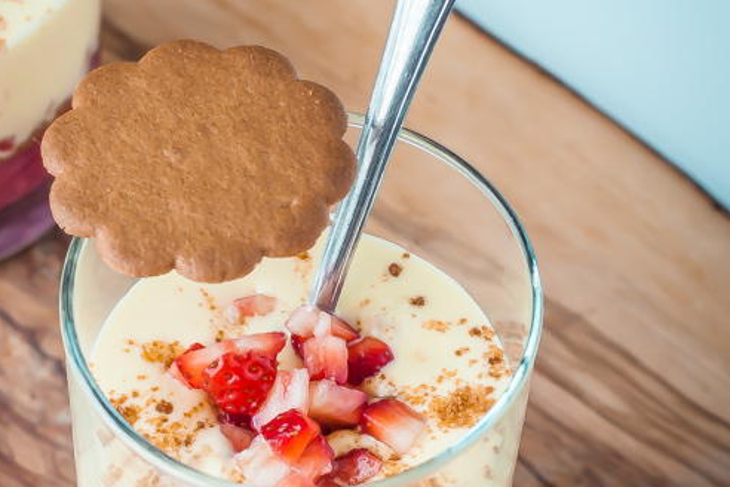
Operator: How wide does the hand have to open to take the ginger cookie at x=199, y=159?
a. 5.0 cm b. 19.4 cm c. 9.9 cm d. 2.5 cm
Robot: a
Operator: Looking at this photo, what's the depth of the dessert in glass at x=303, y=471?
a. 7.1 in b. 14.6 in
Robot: b
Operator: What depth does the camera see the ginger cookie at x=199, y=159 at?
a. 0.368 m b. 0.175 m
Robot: a
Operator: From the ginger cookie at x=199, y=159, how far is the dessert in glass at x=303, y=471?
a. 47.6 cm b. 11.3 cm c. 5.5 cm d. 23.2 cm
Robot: c
